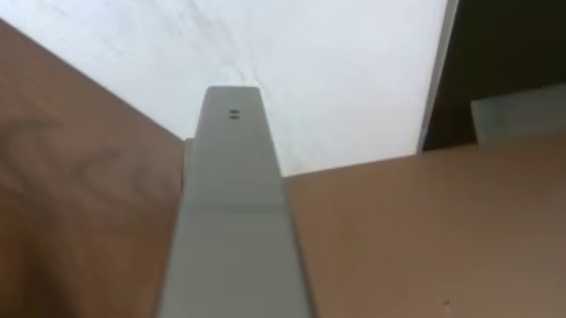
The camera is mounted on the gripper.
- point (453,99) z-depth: 1195 mm
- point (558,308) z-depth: 985 mm
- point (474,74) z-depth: 1083 mm
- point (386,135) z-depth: 962 mm
